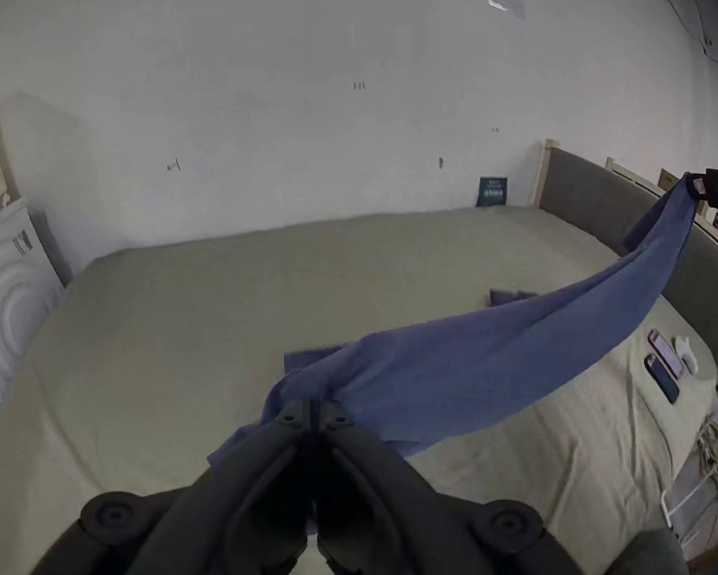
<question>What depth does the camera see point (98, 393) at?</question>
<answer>34.8 centimetres</answer>
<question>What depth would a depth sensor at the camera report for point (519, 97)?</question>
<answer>93.8 centimetres</answer>
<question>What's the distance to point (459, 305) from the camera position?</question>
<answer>61.9 centimetres</answer>
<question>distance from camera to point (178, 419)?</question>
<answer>35.2 centimetres</answer>
